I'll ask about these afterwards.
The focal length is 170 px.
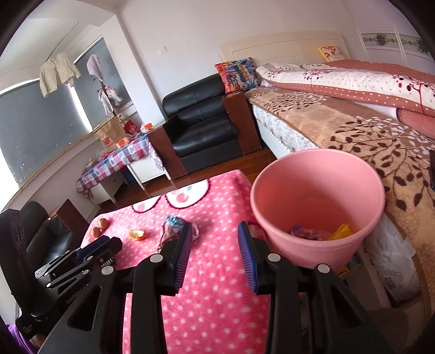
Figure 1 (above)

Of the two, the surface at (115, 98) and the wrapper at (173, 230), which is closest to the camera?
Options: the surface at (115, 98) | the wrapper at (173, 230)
the wrapper at (173, 230)
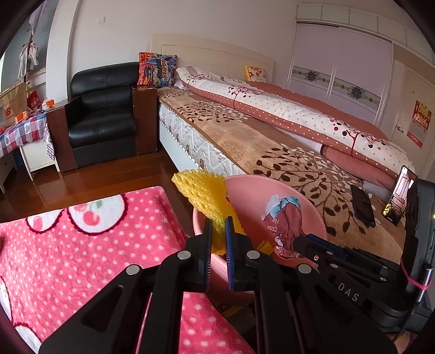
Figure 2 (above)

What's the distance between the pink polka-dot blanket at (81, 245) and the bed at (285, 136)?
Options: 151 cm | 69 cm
69 cm
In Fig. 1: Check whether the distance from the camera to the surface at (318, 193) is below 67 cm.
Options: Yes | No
Yes
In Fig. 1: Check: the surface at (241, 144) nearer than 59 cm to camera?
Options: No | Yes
No
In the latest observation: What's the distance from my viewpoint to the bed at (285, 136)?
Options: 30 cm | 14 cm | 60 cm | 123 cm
60 cm
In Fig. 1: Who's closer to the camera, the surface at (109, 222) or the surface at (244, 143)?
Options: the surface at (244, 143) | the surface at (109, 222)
the surface at (109, 222)
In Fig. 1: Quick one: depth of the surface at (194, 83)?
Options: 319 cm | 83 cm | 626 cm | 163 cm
163 cm
